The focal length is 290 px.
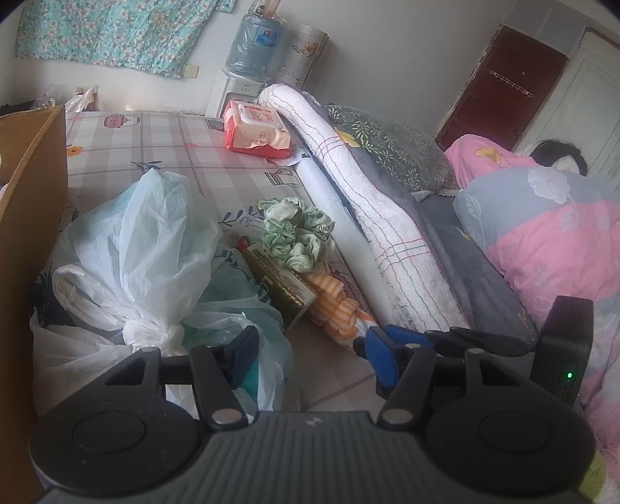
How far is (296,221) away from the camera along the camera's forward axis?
0.25 meters

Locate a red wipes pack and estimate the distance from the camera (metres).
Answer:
(255, 129), 0.458 metres

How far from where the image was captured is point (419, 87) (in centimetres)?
207.4

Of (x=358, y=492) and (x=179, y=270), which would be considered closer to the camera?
(x=358, y=492)

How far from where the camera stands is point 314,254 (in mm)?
250

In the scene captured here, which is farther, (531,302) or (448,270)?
(531,302)

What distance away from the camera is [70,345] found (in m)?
0.11

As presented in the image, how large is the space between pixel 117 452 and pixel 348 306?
0.24 m

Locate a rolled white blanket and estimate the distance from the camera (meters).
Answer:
(371, 216), 0.408 meters

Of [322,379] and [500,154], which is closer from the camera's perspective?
[322,379]

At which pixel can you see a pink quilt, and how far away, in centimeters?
(561, 240), 37.4 centimeters

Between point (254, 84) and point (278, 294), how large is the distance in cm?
161.8

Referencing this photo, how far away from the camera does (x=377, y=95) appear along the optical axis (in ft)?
6.66

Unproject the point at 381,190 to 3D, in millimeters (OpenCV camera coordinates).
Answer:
(103, -113, 424)

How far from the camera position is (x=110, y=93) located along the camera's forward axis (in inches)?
47.85

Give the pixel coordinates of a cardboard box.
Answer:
(30, 186)

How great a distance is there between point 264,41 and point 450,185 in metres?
1.30

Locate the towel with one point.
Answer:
(337, 310)

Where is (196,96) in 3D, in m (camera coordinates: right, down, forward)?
(-0.752, -1.086, 1.531)

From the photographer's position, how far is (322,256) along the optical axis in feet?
0.87

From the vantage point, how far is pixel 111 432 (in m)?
0.04

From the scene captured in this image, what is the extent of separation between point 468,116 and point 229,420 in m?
3.05

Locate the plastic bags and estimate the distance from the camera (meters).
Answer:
(135, 248), 0.144 meters
